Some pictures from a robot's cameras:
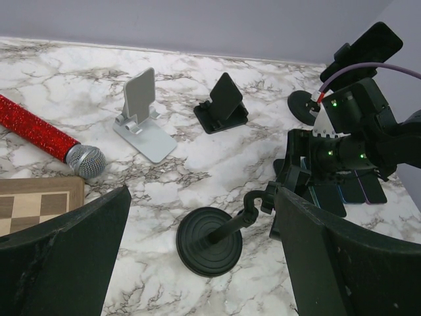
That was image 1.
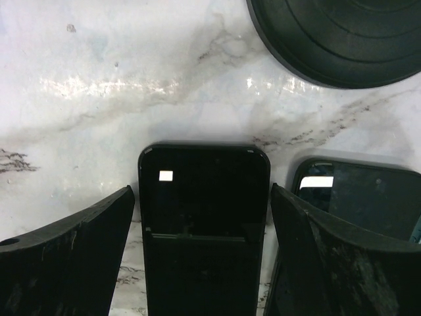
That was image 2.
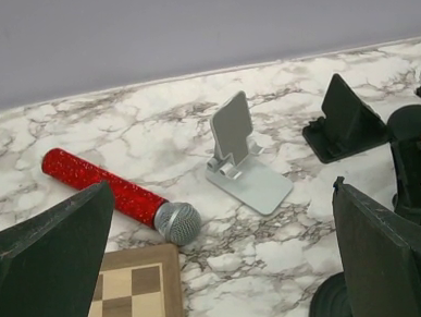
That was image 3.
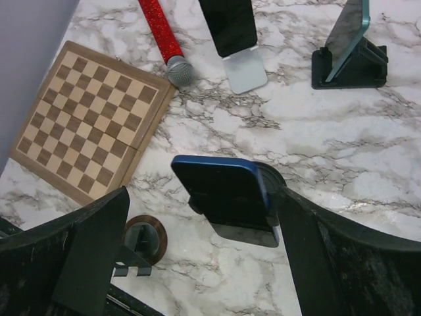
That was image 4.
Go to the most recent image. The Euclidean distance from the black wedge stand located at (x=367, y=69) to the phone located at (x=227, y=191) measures 368 millimetres.
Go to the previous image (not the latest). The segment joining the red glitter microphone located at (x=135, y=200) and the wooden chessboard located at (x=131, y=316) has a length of 136 millimetres.
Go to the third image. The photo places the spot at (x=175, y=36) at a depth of 676 millimetres.
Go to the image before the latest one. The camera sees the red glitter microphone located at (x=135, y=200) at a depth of 531 millimetres.
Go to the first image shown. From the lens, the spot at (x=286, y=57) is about 782 millimetres away.
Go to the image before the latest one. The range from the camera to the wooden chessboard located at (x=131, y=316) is 453 millimetres.
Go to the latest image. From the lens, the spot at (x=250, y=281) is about 423 millimetres away.
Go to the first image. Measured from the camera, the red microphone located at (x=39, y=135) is 381 millimetres away.
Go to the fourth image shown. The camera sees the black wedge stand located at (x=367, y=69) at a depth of 420 millimetres.
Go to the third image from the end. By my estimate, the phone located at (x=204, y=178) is 142 millimetres from the camera.
